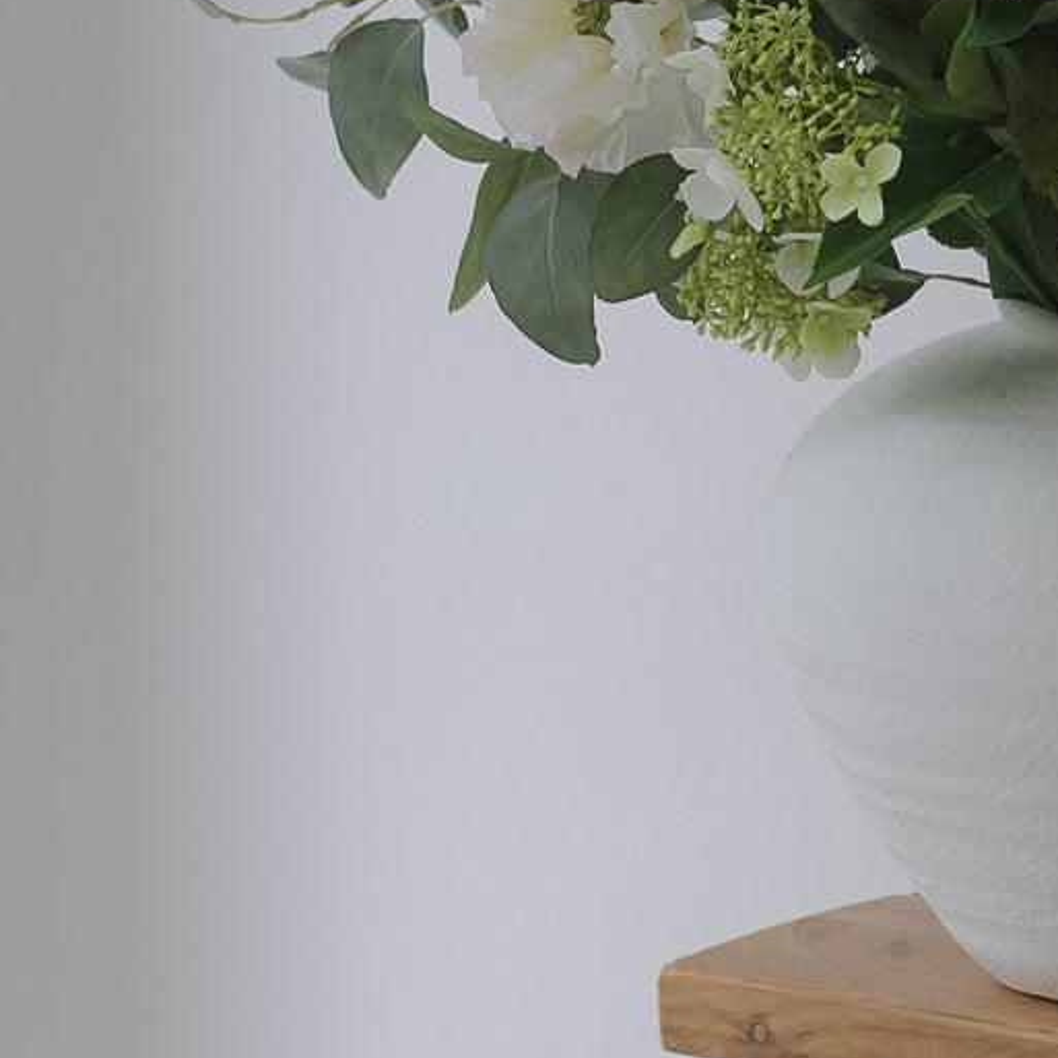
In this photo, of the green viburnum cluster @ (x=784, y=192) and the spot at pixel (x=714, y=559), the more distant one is the spot at pixel (x=714, y=559).
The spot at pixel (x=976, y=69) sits 1.30 m from the camera.
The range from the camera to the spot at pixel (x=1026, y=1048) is 1.36 m.
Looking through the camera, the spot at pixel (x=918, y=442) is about 1.36 m away.
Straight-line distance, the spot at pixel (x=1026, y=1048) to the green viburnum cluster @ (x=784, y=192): 0.25 m.
